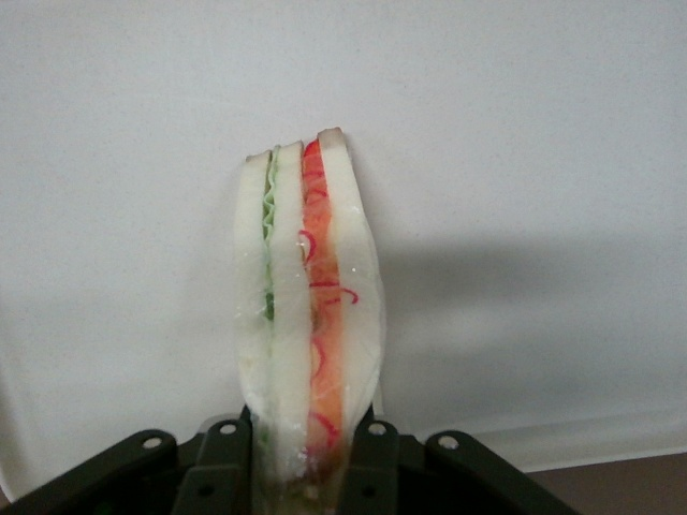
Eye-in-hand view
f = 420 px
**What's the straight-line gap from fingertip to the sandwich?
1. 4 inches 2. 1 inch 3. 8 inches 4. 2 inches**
4.

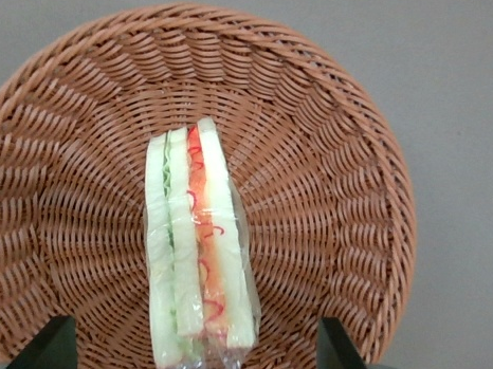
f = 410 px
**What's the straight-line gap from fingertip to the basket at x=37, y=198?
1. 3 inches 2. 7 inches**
2.

